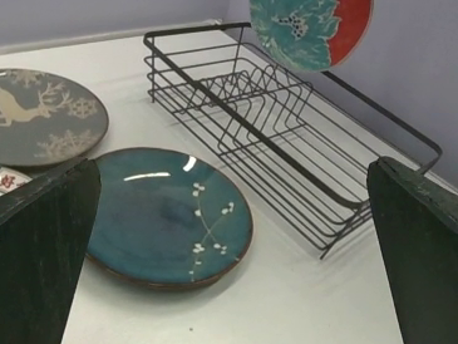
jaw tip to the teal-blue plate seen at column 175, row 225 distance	442 millimeters
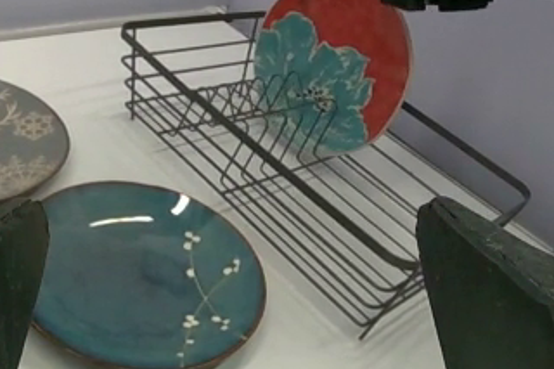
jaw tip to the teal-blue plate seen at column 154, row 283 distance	443 millimeters
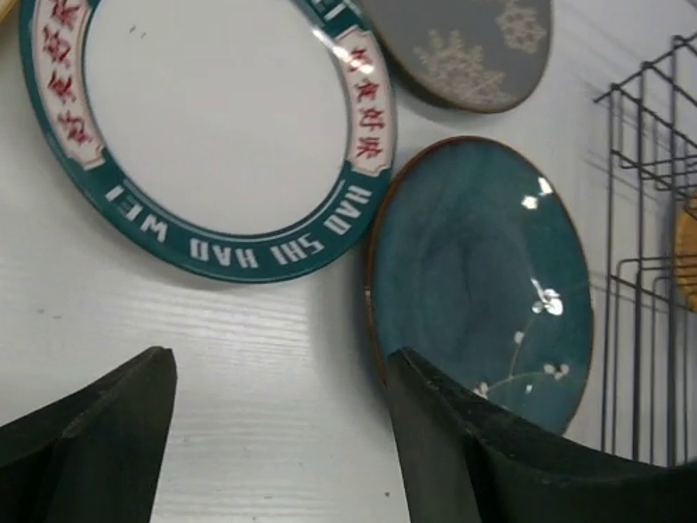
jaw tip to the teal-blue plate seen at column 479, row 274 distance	253 millimeters
